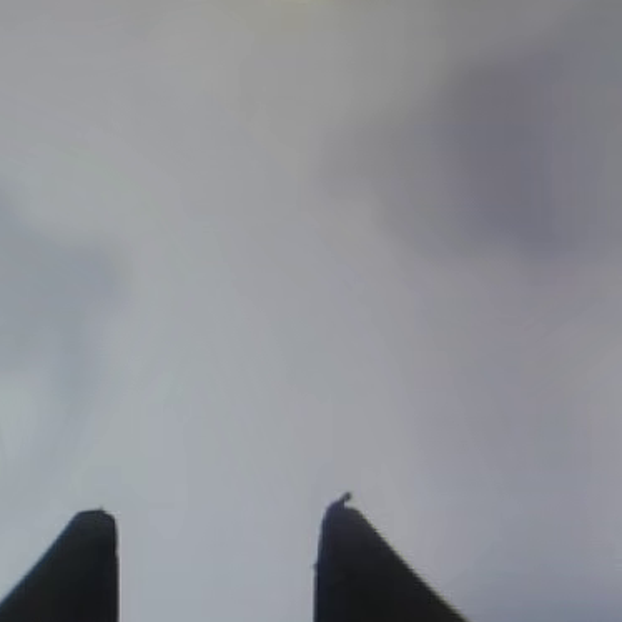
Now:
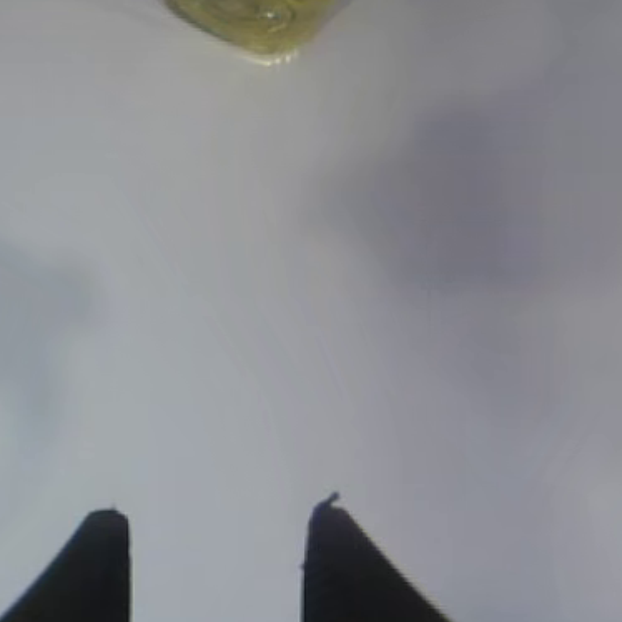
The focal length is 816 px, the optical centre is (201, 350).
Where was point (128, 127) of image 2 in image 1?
[161, 63]
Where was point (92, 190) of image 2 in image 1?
[124, 130]
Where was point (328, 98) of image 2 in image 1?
[369, 28]
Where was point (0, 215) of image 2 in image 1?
[32, 158]
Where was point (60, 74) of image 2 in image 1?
[90, 9]
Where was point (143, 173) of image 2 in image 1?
[177, 112]
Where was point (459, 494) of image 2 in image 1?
[506, 439]
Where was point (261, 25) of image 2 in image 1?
out of view
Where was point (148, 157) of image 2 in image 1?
[182, 94]
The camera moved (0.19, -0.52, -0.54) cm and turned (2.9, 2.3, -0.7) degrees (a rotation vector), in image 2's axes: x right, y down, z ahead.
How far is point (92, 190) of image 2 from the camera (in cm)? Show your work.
Match in image 1: (124, 130)
Lens distortion: small
With the camera's turn undone = (124, 130) rotated by (-2.9, -2.3, 0.7) degrees = (94, 172)
Shift in y = 172 − 190 = -18 px
Pixels from centre = 172 − 350 = -178 px
Depth = (focal length × move down − pixels from centre × move ahead) / shift = (816 × (-0.52) − (-178) × (-0.54)) / (-18) = (-424.32 − 96.12) / (-18) = -520.44 / (-18) = 28.9 cm
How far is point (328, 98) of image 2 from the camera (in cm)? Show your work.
Match in image 1: (369, 28)
Lens distortion: small
With the camera's turn undone = (369, 28) rotated by (-2.9, -2.3, 0.7) degrees = (336, 79)
Shift in y = 79 − 98 = -19 px
Pixels from centre = 79 − 350 = -271 px
Depth = (focal length × move down − pixels from centre × move ahead) / shift = (816 × (-0.52) − (-271) × (-0.54)) / (-19) = (-424.32 − 146.34) / (-19) = -570.66 / (-19) = 30.0 cm
